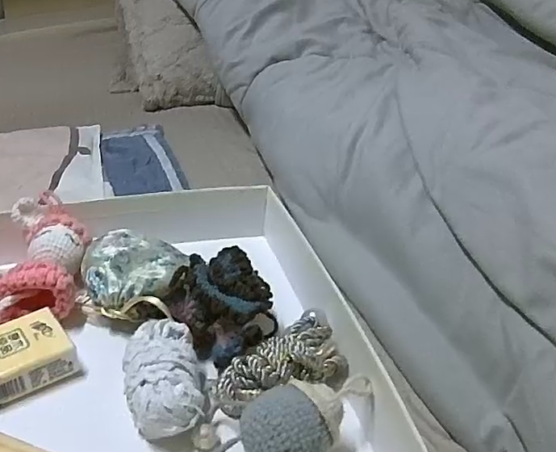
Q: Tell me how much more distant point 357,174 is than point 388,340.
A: 9cm
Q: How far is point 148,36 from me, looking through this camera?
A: 90cm
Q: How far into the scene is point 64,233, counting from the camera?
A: 44cm
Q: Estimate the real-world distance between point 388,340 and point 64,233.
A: 26cm
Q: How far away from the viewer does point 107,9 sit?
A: 132cm
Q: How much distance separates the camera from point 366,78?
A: 64cm
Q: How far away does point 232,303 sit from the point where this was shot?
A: 38cm
